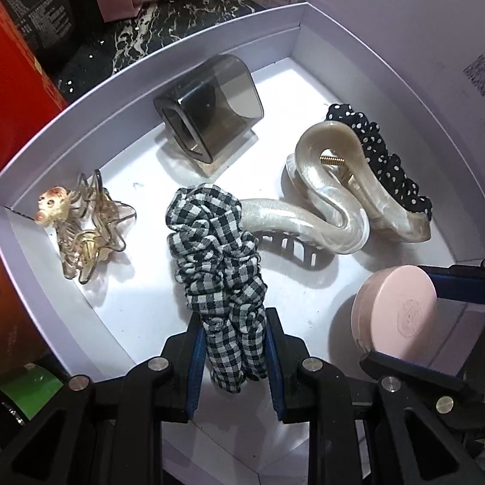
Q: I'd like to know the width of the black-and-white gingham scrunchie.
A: 3.3 cm
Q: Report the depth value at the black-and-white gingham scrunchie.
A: 10.4 cm
